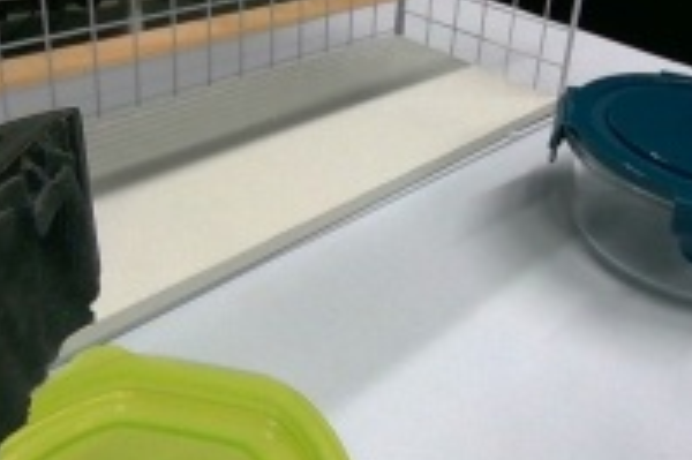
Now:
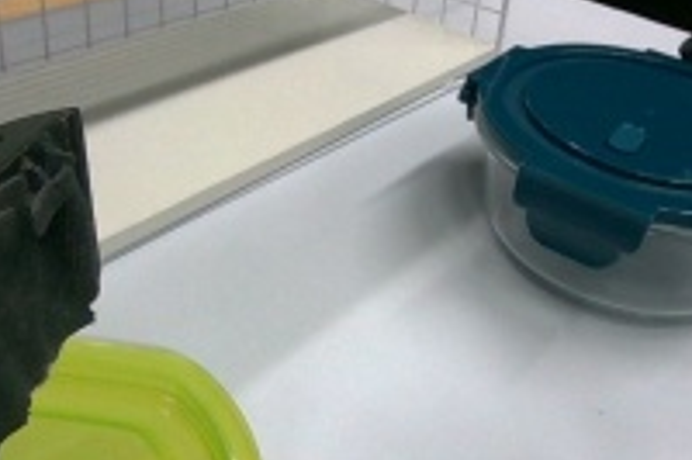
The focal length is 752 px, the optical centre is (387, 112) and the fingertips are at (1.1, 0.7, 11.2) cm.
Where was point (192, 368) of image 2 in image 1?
[289, 393]
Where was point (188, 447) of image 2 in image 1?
out of view
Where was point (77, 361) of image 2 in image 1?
[179, 381]
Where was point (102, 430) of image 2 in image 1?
[209, 445]
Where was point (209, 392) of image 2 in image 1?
[307, 415]
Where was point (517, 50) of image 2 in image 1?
[592, 80]
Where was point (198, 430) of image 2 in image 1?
[297, 449]
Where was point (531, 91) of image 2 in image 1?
[617, 118]
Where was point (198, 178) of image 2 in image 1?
[283, 217]
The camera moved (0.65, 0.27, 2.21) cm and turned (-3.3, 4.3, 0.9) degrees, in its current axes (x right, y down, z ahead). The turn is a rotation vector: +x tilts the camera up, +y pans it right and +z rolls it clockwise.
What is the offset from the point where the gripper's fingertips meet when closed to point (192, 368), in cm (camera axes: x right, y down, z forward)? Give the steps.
In image 1: (289, 393)
Lens distortion: small
Without the rotation = (289, 393) rotated by (3.3, -4.3, -0.9) degrees = (238, 350)
Shift in x = 238 - 192 = 46 px
Pixels from centre = 238 - 387 = -149 px
Depth = (focal length * move right - pixels from centre * move ahead) / shift = (752 * 0.65 - (-149) * 2.21) / 46 = (488.8 - (-329.29)) / 46 = 818.09 / 46 = 17.8 cm
Right of the camera = (x - centre x) * depth / focal length = (192 - 387) * 17.8 / 752 = -4.6 cm
Down from the camera = (y - centre y) * depth / focal length = (368 - 112) * 17.8 / 752 = 6.1 cm
Offset = (right, down, depth) - fingertips = (-4.6, 6.1, 17.8) - (1.1, 0.7, 11.2) = (-5.7, 5.4, 6.6) cm
If I closed now, would that point be between the fingertips? no
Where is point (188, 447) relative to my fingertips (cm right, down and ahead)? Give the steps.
In image 1: out of view, so can't triangulate
Depth: about 16.3 cm
Right of the camera = (x - centre x) * depth / focal length = (188 - 387) * 16.3 / 752 = -4.3 cm
Down from the camera = (y - centre y) * depth / focal length = (447 - 112) * 16.3 / 752 = 7.3 cm
Offset = (right, down, depth) - fingertips = (-4.3, 7.3, 16.3) - (1.1, 0.7, 11.2) = (-5.4, 6.6, 5.1) cm
If I closed now, would that point be between the fingertips? no
